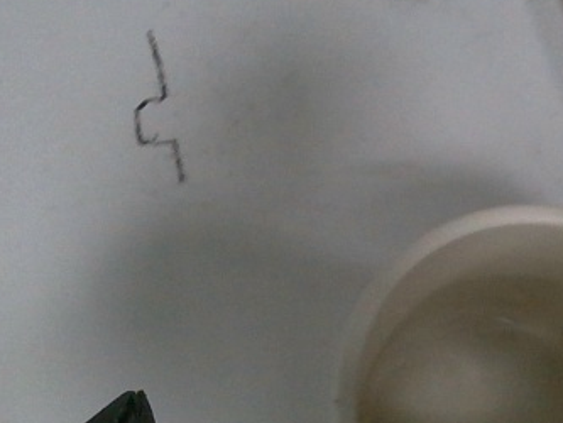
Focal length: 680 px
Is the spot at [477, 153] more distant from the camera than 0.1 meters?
Yes
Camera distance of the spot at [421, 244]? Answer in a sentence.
I'd estimate 0.162 meters.
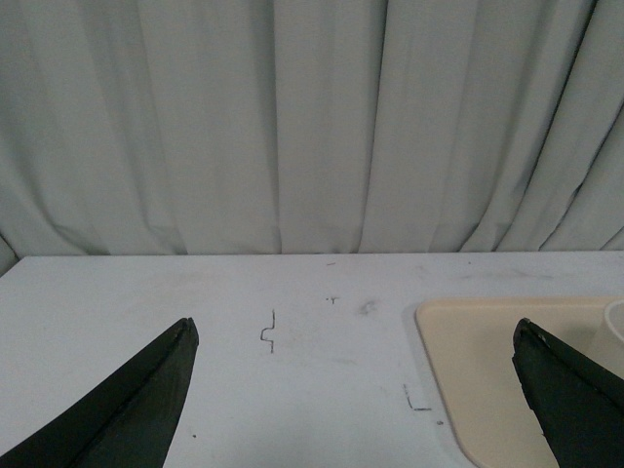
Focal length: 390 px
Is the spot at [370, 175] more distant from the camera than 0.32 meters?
Yes
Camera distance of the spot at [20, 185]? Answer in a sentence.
I'd estimate 0.512 meters.
